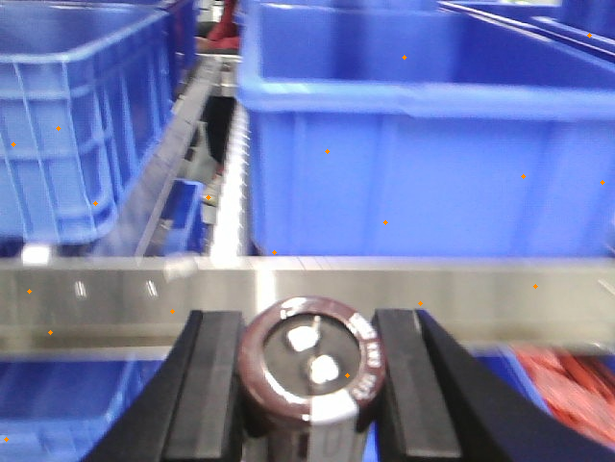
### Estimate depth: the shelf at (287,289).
430 mm

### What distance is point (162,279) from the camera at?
416 mm

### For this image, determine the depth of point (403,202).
387 mm

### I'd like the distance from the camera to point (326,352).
90 mm

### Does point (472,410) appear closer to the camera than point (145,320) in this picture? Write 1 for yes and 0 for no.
1

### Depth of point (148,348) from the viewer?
425 mm

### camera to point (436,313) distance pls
440 mm

